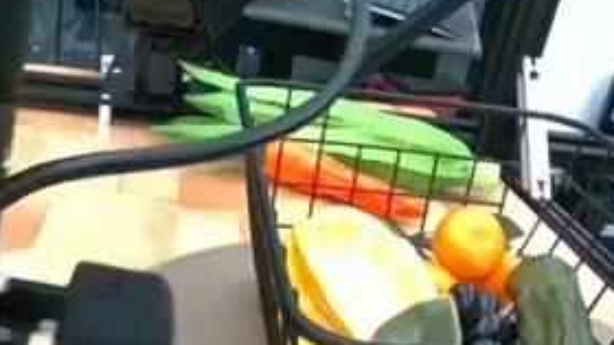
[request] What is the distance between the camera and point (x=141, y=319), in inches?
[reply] 9.8
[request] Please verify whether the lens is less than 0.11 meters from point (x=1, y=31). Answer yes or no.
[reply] No
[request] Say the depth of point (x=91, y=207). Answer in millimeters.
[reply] 528
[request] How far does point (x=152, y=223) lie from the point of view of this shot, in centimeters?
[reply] 52.2
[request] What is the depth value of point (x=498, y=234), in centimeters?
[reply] 44.7
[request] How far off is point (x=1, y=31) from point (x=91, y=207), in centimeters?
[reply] 38.3
